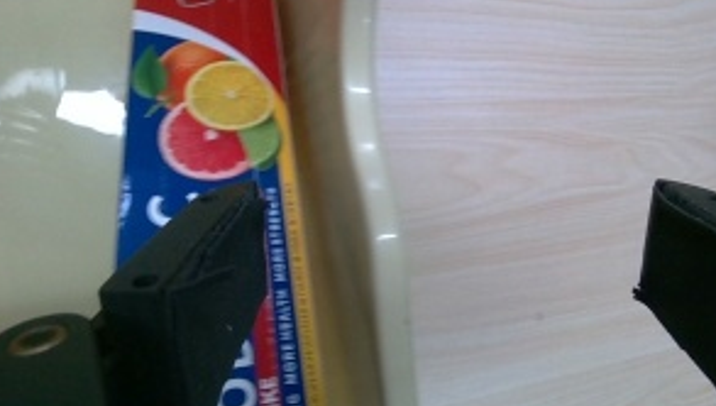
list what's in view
carton with citrus fruit pictures, cream container, wood-grain surface, gripper fingers
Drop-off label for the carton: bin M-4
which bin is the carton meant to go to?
The carton goes to bin M-4.
Say whether the box seen at (x=204, y=94) is located less than 10 centimetres from the camera that shot this.
no
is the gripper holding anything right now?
no, jaws are open
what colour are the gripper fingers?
The gripper fingers are black.
